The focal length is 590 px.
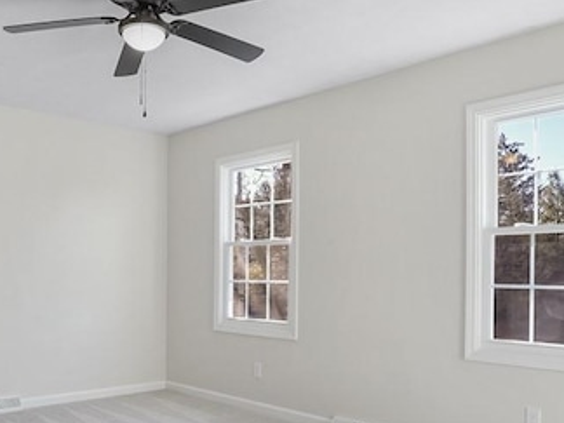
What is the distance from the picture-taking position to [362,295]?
4.47 metres

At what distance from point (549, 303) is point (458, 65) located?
5.27ft

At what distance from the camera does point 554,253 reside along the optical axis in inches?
149

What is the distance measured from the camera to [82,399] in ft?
16.8

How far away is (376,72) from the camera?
4.46 m

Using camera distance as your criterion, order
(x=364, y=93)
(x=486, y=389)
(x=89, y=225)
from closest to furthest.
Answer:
(x=486, y=389) → (x=364, y=93) → (x=89, y=225)

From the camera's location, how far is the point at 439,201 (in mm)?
4163

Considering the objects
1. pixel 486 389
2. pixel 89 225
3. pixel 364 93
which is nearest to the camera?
pixel 486 389

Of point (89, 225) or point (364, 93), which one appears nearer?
point (364, 93)

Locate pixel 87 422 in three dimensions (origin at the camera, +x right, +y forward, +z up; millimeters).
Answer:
(-1544, 4405, -1684)

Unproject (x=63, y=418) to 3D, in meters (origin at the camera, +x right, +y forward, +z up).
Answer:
(-1.77, 4.46, -1.69)

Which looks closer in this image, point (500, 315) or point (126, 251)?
point (500, 315)

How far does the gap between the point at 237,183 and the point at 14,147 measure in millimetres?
2052

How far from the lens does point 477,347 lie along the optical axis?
3.91 metres

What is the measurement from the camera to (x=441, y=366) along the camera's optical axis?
4.03 meters

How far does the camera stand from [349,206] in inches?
182

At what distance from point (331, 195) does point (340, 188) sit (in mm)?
91

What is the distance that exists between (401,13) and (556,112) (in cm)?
115

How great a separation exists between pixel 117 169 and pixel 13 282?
154 centimetres

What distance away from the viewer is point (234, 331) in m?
5.32

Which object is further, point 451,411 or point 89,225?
point 89,225

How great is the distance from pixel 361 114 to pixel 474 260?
1365 mm

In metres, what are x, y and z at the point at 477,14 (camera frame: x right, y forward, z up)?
(1.04, 3.59, 1.06)
